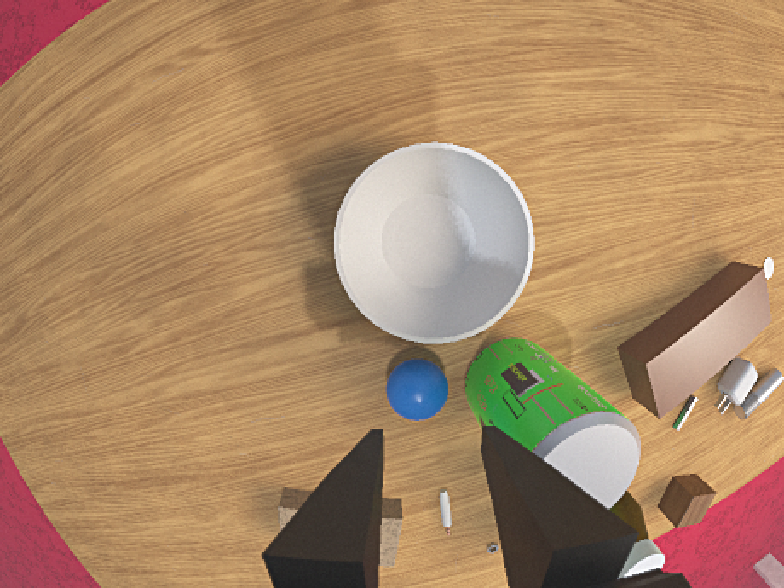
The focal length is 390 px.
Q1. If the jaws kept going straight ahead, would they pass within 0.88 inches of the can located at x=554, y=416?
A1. No

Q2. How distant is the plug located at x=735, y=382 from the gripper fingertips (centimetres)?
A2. 32.0 centimetres

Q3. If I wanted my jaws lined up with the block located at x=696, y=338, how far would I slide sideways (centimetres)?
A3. Right 20.4 centimetres

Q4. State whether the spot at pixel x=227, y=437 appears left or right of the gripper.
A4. Left

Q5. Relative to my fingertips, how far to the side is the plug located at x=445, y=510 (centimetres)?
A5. Right 2.3 centimetres

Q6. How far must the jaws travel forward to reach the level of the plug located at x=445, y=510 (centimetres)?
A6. 11.1 centimetres

